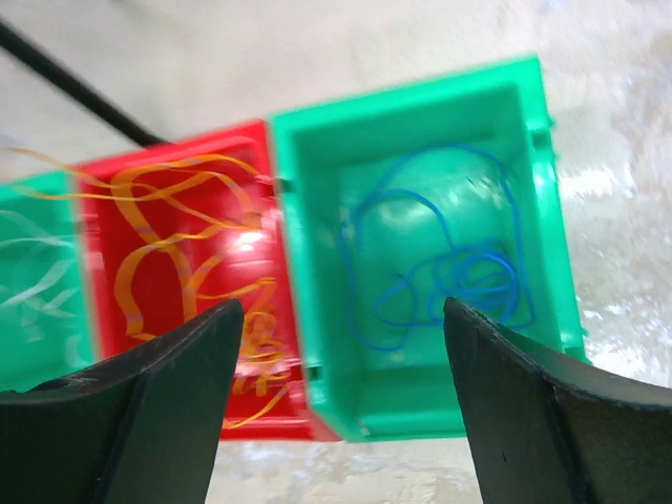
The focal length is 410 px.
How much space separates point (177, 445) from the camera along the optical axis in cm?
9.4

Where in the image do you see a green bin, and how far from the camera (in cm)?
[299, 264], 19.4 cm

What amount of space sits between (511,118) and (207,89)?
21.0cm

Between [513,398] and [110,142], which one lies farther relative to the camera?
[110,142]

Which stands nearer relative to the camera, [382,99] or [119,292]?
[382,99]

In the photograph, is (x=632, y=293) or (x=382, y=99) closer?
(x=382, y=99)

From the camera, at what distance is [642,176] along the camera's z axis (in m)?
0.226

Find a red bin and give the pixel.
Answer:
(190, 143)

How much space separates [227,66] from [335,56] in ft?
0.257

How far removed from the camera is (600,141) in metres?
0.231

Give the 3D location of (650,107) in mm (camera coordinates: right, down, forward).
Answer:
(168, -83, 224)

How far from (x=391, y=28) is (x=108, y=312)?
0.238 meters

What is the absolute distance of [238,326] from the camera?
0.479 feet

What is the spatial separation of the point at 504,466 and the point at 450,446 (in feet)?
0.599

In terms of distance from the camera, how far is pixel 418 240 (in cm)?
25.6

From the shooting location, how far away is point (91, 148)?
31.7 cm

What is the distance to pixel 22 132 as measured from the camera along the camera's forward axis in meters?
0.334

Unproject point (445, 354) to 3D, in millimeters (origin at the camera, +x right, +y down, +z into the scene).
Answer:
(63, 59, 255)

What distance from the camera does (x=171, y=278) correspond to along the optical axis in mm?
265
